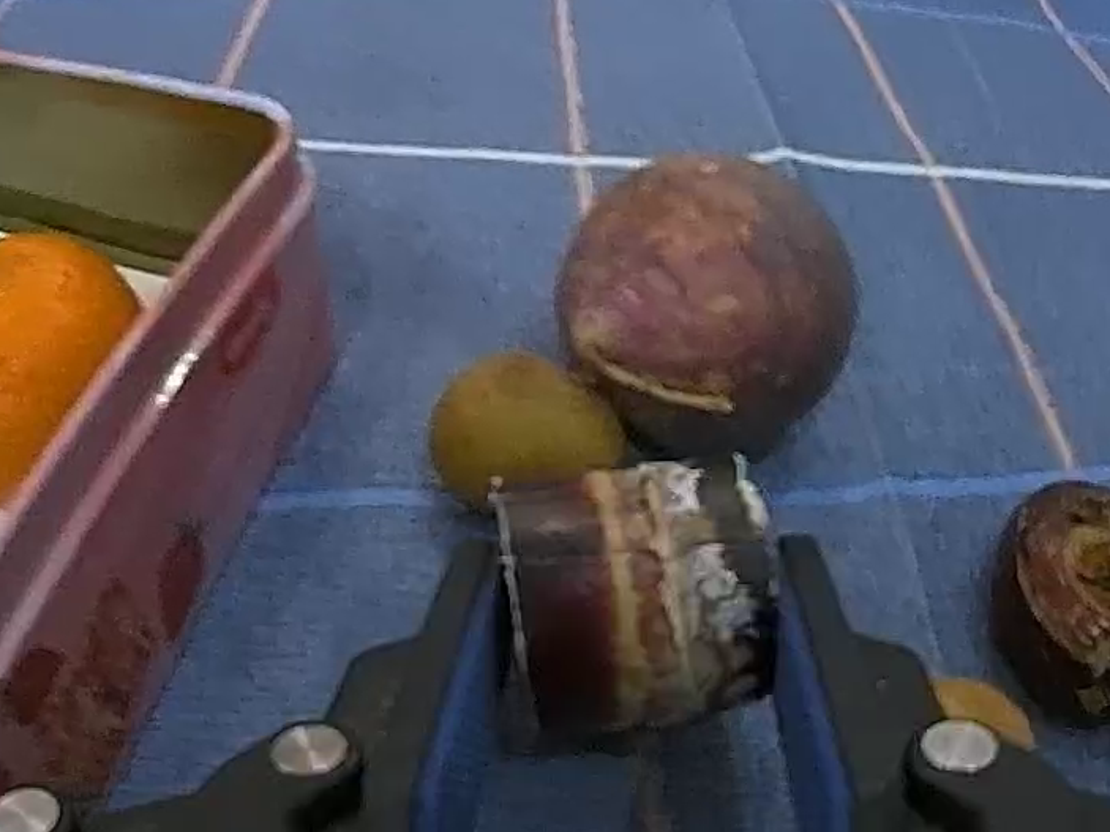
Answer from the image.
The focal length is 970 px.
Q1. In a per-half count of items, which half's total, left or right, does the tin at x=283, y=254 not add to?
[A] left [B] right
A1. B

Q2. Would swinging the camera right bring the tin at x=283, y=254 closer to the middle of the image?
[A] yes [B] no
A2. B

